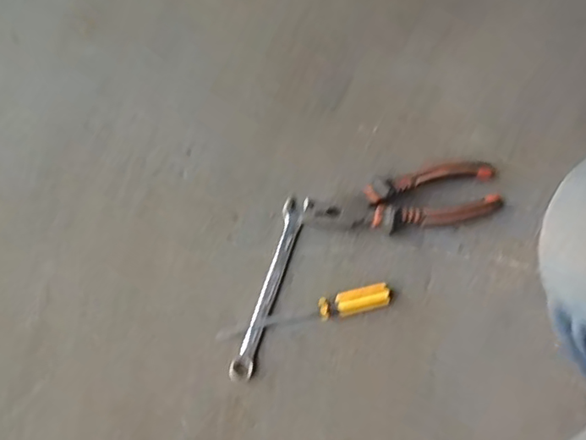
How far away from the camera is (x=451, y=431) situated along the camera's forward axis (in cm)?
53.2

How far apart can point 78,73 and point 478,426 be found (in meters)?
0.532

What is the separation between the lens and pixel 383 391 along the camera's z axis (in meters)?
0.531

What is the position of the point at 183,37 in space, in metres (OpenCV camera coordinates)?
(-0.121, -0.202, 0.614)

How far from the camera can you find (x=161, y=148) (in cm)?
57.5

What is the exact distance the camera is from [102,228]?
1.830ft

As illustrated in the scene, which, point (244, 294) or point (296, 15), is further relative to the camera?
point (296, 15)

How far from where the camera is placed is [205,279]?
0.550 meters

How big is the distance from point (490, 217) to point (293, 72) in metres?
0.255

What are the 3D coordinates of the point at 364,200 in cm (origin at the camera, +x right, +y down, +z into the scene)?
(6.9, -1.8, 54.5)

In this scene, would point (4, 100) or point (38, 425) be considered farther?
point (4, 100)

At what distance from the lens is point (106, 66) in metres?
0.586

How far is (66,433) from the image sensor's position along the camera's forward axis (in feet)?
1.684

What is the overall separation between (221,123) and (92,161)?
0.139m

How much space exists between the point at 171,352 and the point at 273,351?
3.89 inches

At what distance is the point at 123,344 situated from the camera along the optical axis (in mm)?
531

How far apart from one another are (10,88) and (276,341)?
0.384m

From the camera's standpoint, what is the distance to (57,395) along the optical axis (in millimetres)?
521

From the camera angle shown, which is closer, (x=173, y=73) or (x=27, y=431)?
(x=27, y=431)

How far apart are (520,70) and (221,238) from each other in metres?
0.356

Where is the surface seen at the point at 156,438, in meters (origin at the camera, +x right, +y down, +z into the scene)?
(-0.129, 0.205, 0.519)
